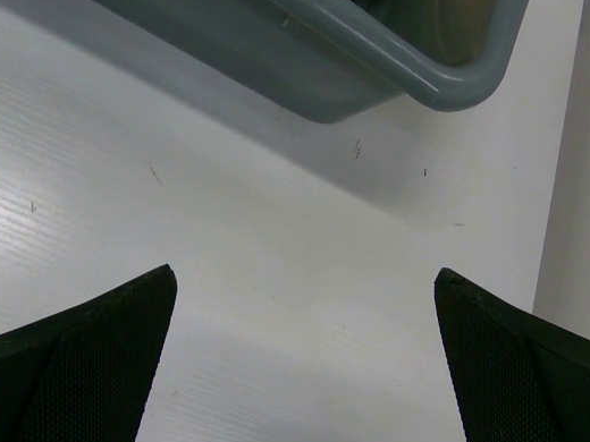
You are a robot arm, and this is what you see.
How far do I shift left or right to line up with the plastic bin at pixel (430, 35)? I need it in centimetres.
right by 8 centimetres
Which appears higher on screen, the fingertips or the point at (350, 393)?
the fingertips
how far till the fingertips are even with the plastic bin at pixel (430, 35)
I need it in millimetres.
216 millimetres
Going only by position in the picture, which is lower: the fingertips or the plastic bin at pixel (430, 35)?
the fingertips
